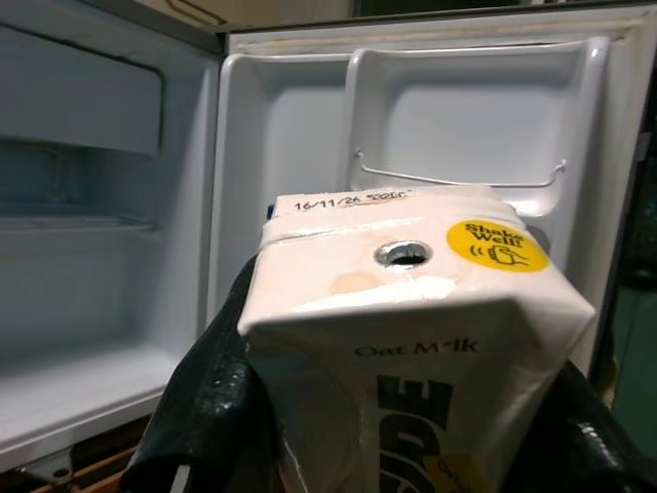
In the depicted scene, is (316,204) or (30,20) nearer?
(316,204)

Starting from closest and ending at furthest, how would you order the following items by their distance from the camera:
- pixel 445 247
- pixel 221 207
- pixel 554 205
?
pixel 445 247, pixel 554 205, pixel 221 207

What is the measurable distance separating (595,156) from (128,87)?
510 mm

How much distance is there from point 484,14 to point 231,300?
374 mm

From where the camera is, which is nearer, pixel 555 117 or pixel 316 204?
pixel 316 204

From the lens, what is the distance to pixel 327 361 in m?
0.058

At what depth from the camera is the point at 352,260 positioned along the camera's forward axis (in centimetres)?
6.2

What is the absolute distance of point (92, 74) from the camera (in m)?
0.486

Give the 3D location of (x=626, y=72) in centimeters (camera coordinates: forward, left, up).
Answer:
(30.1, -21.9, 12.4)

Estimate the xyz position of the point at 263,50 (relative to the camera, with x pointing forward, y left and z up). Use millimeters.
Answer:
(453, 69, 209)

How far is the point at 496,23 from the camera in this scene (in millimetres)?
343

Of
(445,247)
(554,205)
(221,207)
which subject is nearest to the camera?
(445,247)

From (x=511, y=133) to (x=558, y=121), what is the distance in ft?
0.117

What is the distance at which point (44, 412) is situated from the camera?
1.436 ft

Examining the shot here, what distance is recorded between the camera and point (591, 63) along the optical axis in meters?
0.300

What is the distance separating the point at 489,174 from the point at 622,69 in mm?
116

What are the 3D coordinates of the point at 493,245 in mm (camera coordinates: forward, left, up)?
(60, -24, -1)

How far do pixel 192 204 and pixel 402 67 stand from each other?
299mm

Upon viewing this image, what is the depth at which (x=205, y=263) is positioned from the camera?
52.4 centimetres

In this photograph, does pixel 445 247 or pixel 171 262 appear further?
pixel 171 262

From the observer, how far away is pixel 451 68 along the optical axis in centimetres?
36.7

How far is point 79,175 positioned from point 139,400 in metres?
0.410

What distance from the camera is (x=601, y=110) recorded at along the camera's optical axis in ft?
1.008
